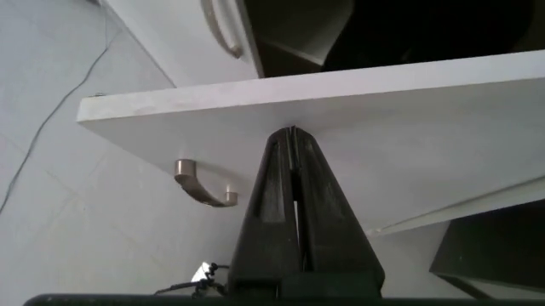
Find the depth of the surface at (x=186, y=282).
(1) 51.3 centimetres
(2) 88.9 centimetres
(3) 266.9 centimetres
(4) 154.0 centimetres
2
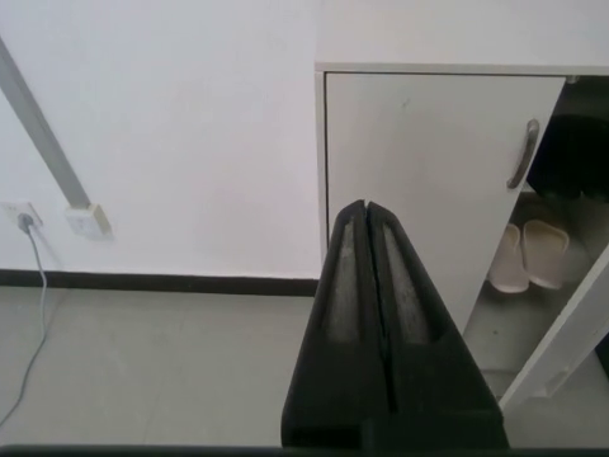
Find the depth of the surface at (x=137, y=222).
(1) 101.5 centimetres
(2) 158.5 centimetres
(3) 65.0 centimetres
1
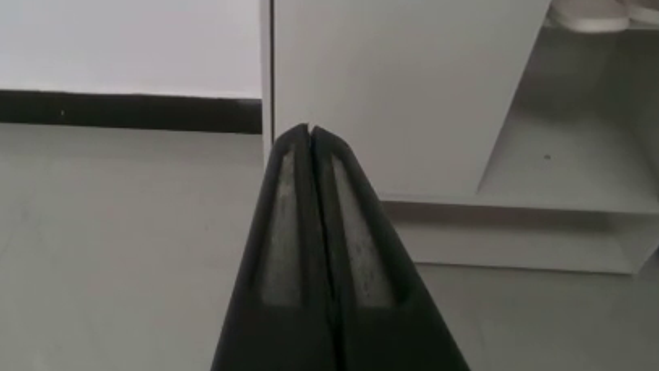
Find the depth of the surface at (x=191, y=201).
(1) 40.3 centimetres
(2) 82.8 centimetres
2
